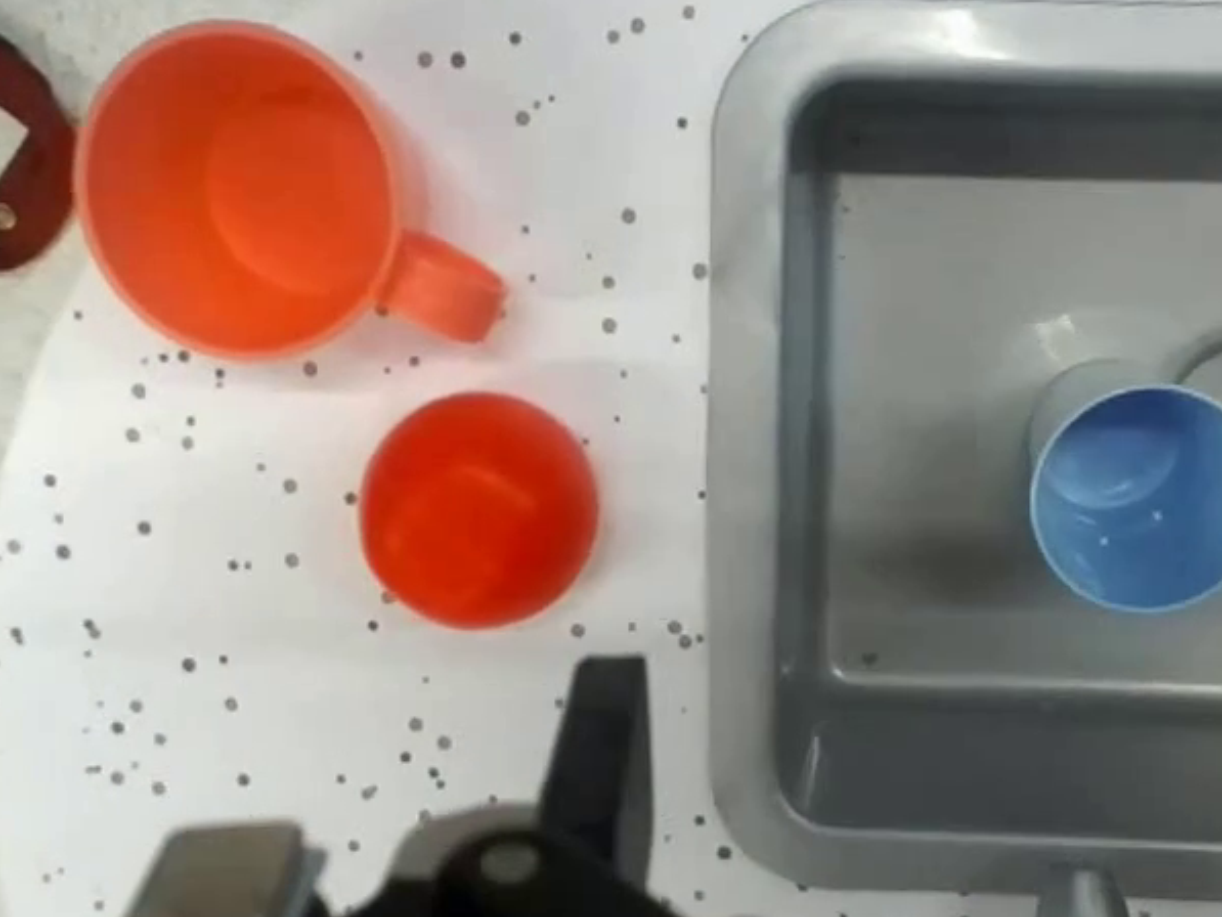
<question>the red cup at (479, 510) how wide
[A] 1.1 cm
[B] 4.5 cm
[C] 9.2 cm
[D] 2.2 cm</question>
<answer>[B] 4.5 cm</answer>
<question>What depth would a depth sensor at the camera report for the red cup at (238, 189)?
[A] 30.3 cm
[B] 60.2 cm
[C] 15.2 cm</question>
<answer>[A] 30.3 cm</answer>
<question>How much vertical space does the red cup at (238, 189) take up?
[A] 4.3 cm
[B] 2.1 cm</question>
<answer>[A] 4.3 cm</answer>
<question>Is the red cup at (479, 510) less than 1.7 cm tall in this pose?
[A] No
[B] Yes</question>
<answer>[A] No</answer>
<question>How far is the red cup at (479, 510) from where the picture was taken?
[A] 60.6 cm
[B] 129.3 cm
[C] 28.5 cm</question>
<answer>[C] 28.5 cm</answer>
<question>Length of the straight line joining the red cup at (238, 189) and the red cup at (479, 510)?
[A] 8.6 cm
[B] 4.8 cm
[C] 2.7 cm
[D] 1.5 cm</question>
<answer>[A] 8.6 cm</answer>
